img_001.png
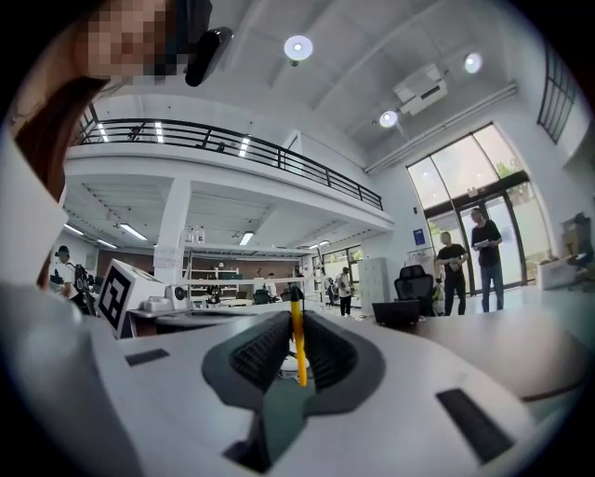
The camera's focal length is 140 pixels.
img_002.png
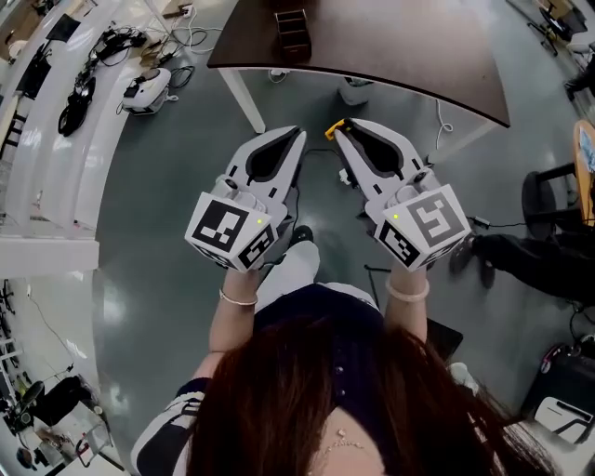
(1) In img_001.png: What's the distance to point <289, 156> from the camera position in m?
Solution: 2.83
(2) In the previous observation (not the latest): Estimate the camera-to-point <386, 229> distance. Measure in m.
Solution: 3.87
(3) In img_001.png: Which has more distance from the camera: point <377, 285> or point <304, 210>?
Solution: point <377, 285>
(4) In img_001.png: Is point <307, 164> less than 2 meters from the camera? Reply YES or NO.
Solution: NO
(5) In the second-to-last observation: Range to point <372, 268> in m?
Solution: 4.10
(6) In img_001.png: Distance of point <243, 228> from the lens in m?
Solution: 3.59
